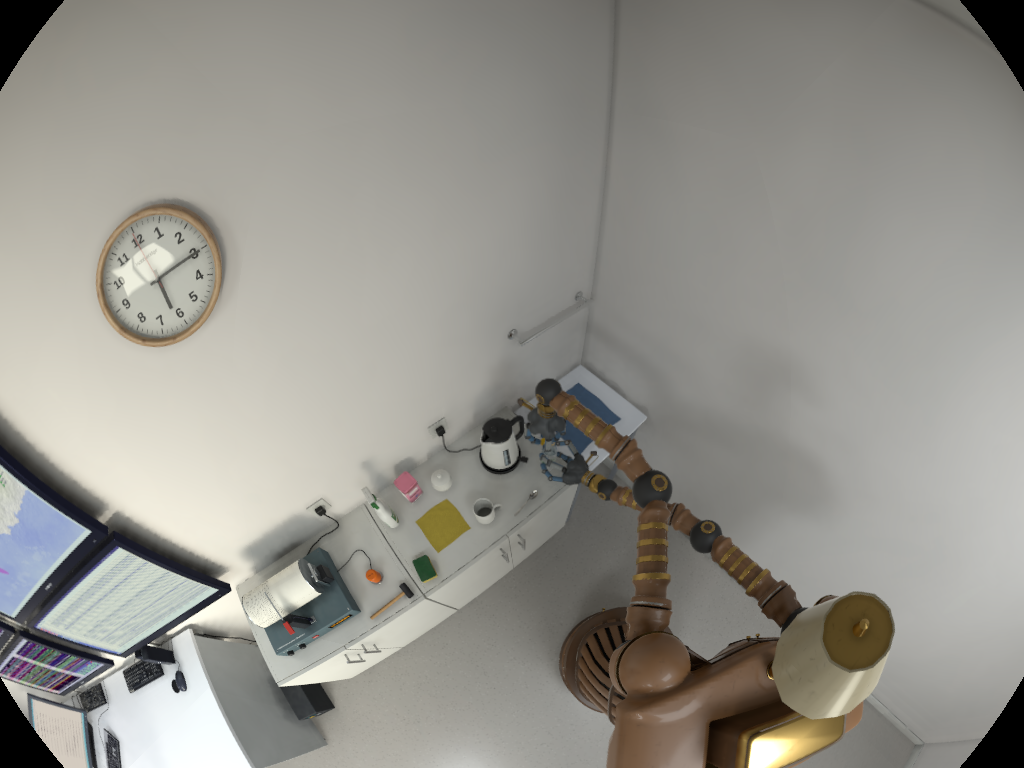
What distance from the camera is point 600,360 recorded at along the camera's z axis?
1832 mm

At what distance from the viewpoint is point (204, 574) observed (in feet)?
2.757

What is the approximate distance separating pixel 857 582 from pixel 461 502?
6.458 ft

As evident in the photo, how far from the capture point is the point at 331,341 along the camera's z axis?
0.874m

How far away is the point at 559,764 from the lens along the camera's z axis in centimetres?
111.5

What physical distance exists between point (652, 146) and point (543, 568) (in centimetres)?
214.6

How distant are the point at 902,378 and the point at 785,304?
0.473 m

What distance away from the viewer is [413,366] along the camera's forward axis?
114.7cm

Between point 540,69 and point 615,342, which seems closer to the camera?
point 540,69

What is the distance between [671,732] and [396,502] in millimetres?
1294

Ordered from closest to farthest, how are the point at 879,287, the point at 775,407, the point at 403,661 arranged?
the point at 879,287 < the point at 775,407 < the point at 403,661

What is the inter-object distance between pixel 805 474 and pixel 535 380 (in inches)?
52.50

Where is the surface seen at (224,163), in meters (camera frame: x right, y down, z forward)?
(-0.556, -0.427, 0.432)

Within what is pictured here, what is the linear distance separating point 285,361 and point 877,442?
1.854 m

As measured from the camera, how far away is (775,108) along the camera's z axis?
55.6 centimetres

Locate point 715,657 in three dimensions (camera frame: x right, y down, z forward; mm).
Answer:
(412, 553, 484)

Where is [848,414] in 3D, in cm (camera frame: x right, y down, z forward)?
(113.6, 10.3, 81.5)

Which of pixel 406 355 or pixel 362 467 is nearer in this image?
pixel 406 355

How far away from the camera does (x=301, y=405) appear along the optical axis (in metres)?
0.916

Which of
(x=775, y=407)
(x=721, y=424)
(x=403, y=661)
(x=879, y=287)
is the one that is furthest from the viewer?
(x=403, y=661)

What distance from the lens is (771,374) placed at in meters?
1.039

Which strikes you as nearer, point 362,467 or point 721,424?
point 362,467

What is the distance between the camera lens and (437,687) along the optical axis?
1446 millimetres
